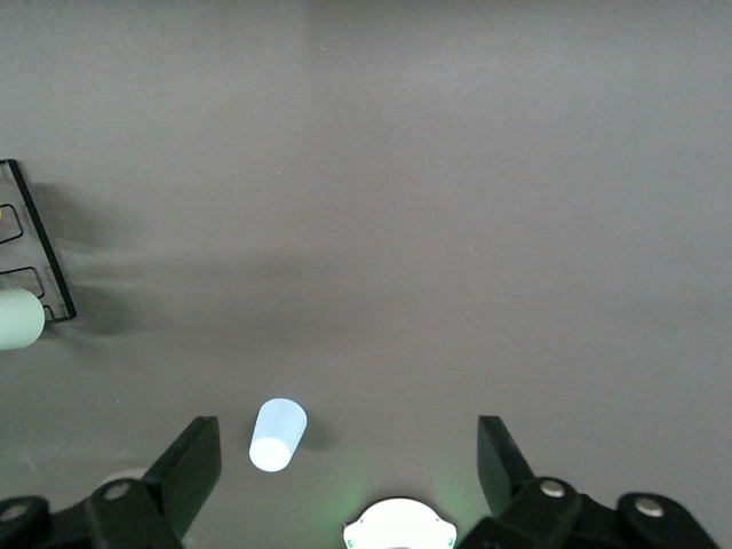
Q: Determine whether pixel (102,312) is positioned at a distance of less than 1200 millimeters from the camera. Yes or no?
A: yes
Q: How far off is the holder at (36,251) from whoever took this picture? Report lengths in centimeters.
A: I'd estimate 60.9 centimeters.
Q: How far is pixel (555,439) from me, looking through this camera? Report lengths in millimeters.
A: 690 millimeters.
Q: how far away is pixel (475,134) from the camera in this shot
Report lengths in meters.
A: Depth: 0.547 meters.
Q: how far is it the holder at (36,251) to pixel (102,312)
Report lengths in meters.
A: About 0.120 meters apart.
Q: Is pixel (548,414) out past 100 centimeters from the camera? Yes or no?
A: no
